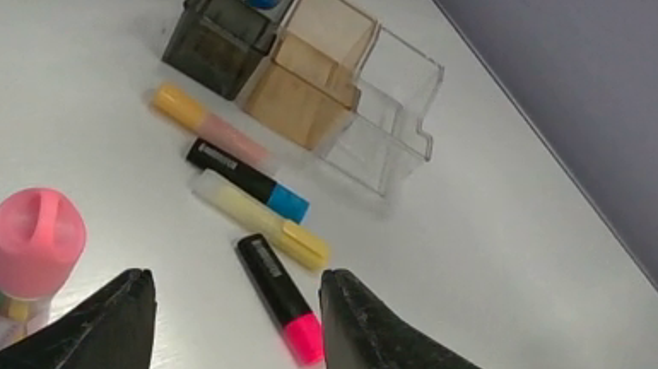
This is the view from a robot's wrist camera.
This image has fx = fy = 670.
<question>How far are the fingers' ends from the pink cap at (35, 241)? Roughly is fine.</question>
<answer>0.16 metres.</answer>
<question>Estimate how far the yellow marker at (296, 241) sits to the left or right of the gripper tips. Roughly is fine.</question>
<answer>Right 0.03 metres.</answer>
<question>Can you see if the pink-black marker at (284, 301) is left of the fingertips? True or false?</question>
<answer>False.</answer>
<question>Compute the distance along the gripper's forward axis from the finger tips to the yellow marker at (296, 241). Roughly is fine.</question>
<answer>0.22 metres.</answer>
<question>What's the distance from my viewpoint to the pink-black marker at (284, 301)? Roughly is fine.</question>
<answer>0.48 metres.</answer>
